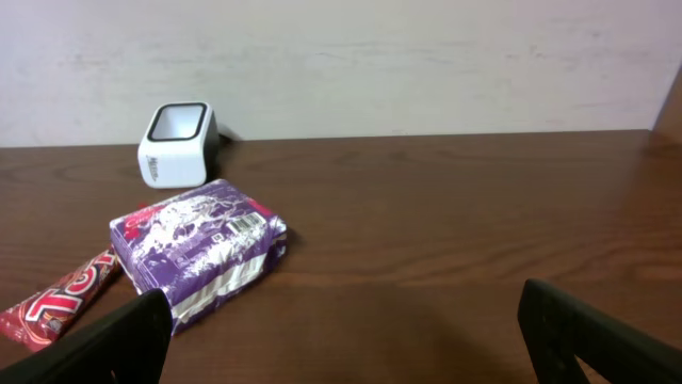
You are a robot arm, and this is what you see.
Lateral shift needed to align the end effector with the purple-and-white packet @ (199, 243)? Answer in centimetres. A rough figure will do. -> 11 centimetres left
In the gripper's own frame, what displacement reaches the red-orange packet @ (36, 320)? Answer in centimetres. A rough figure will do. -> 24 centimetres left, then 13 centimetres down, then 13 centimetres forward
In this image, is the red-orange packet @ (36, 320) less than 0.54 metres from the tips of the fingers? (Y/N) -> Y
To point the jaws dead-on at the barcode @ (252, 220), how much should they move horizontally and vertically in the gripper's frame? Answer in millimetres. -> 79 millimetres left, then 82 millimetres down
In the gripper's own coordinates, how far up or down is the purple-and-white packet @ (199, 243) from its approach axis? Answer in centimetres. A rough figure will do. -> 8 centimetres down
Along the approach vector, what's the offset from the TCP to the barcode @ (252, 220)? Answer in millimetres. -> 200 millimetres
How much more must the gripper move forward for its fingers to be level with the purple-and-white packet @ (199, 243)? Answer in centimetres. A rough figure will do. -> 16 centimetres
